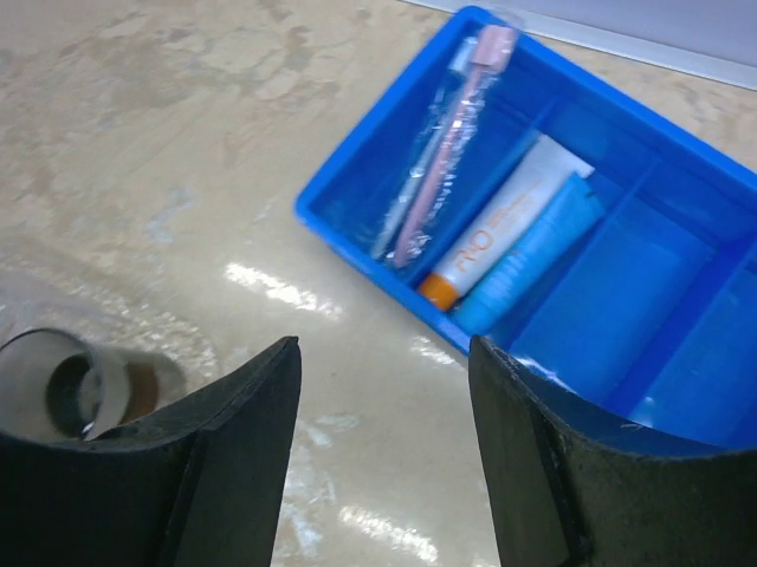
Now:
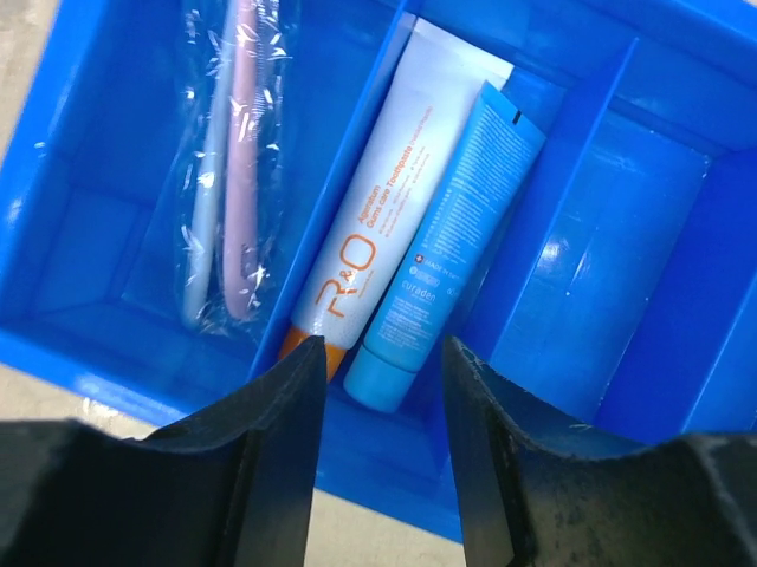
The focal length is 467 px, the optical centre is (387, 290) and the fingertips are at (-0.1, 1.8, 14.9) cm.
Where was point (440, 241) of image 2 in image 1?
[530, 246]
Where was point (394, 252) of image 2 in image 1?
[502, 246]
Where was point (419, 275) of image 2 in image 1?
[513, 261]
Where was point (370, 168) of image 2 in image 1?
[499, 199]
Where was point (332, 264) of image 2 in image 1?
[466, 242]
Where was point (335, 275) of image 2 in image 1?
[466, 248]
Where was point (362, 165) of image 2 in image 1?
[495, 197]
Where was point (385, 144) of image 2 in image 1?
[510, 190]
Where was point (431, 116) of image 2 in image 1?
[540, 183]
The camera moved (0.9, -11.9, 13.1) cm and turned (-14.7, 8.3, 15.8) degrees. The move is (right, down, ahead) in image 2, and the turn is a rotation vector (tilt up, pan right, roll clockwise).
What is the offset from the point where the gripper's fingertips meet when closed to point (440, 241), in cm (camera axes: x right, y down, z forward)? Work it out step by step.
Same point in image 1: (530, 246)
Lens distortion: small
Corrected for the turn = (530, 246) rotated by (14.7, -8.3, -15.8) degrees = (432, 94)
Parallax in y = 94 - 241 = -147 px
Pixels from centre = 94 - 290 = -196 px
Depth = (focal length × move down - pixels from centre × move ahead) / parallax = (467 × (-11.9) - (-196) × 13.1) / (-147) = (-5557.3 - (-2567.6)) / (-147) = -2989.7 / (-147) = 20.3 cm
Right of the camera = (x - centre x) × depth / focal length = (440 - 387) × 20.3 / 467 = 2.3 cm
Down from the camera = (y - centre y) × depth / focal length = (241 - 290) × 20.3 / 467 = -2.1 cm
Offset = (right, down, depth) - fingertips = (2.3, -2.1, 20.3) - (-0.1, 1.8, 14.9) = (2.4, -3.9, 5.4) cm
Is that point where the fingertips would close? no
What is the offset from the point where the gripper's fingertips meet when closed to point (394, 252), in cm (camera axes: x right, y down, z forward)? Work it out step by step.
Same point in image 1: (502, 246)
Lens distortion: small
Corrected for the turn = (502, 246) rotated by (14.7, -8.3, -15.8) degrees = (404, 101)
Parallax in y = 101 - 252 = -151 px
Pixels from centre = 101 - 290 = -189 px
Depth = (focal length × move down - pixels from centre × move ahead) / parallax = (467 × (-11.9) - (-189) × 13.1) / (-151) = (-5557.3 - (-2475.9)) / (-151) = -3081.4 / (-151) = 20.4 cm
Right of the camera = (x - centre x) × depth / focal length = (394 - 387) × 20.4 / 467 = 0.3 cm
Down from the camera = (y - centre y) × depth / focal length = (252 - 290) × 20.4 / 467 = -1.7 cm
Offset = (right, down, depth) - fingertips = (0.3, -1.7, 20.4) - (-0.1, 1.8, 14.9) = (0.4, -3.5, 5.5) cm
Is that point where the fingertips would close? no
